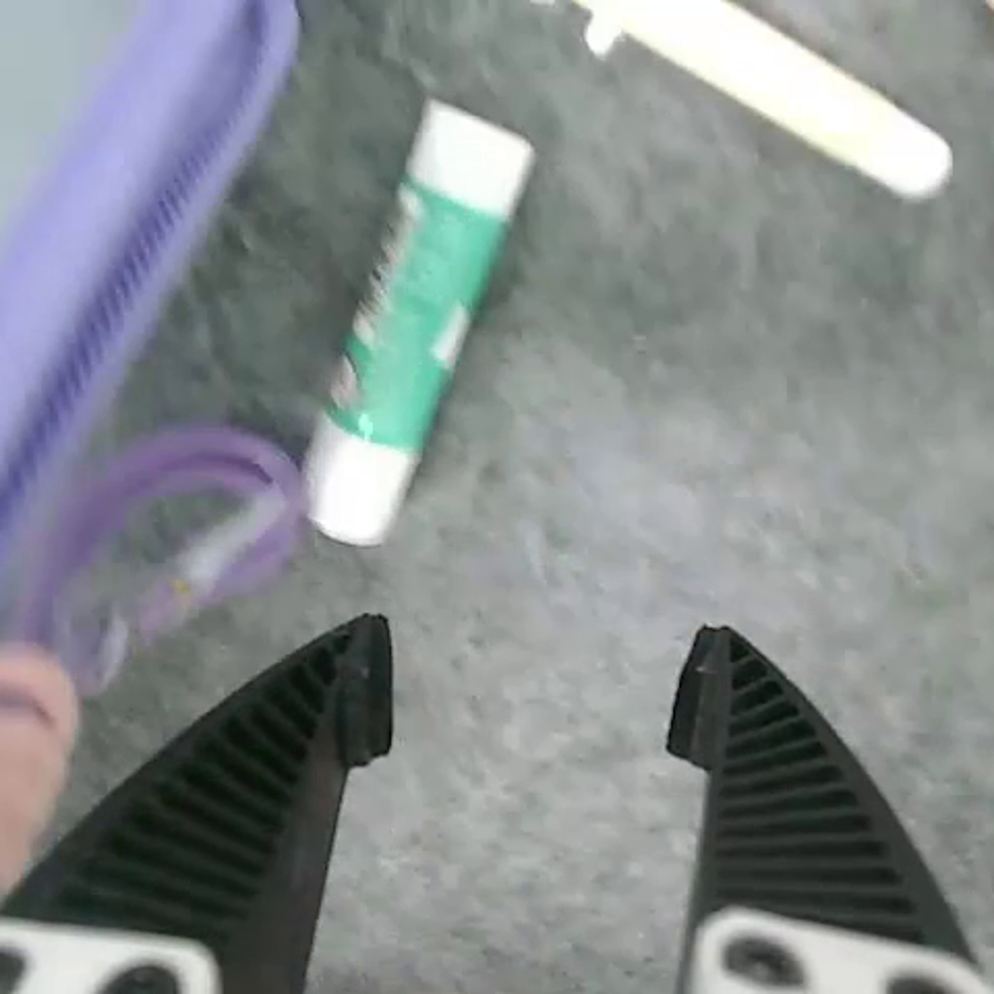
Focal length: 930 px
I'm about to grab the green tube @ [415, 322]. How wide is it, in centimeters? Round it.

2

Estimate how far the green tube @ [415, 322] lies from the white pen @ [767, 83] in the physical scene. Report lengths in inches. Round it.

3

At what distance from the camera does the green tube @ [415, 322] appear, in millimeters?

170

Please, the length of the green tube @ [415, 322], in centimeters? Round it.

8

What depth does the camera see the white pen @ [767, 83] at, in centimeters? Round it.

16

